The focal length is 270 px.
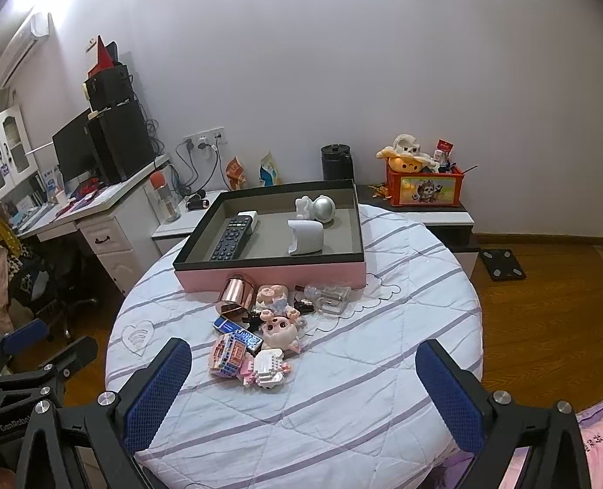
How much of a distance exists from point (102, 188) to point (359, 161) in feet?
4.276

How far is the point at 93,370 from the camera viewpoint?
106.4cm

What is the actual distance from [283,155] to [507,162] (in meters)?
1.207

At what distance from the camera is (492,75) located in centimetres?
84.8

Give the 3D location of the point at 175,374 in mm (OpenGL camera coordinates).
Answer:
(-50, -50, -88)

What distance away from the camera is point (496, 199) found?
1229mm

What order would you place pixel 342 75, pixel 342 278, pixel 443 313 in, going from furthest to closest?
pixel 342 75, pixel 342 278, pixel 443 313

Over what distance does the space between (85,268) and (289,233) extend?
198.4cm

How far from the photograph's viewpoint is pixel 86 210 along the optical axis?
0.907m

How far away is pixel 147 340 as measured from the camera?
1.072ft

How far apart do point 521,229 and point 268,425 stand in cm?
183.5

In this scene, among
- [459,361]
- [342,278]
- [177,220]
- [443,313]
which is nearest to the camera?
[459,361]

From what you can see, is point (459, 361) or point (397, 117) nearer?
point (459, 361)

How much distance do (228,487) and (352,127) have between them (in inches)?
50.90

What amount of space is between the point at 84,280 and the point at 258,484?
211.3 centimetres

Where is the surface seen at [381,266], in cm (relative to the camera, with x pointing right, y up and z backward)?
(11.6, -3.2, -38.1)

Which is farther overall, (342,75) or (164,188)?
(164,188)

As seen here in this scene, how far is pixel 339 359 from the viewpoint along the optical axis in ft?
0.902

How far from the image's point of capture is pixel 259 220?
538 millimetres

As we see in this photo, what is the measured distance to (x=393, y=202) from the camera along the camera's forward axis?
1109mm

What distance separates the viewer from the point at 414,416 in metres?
0.203

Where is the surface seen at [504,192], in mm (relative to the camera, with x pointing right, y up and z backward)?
(1150, 323, -1193)
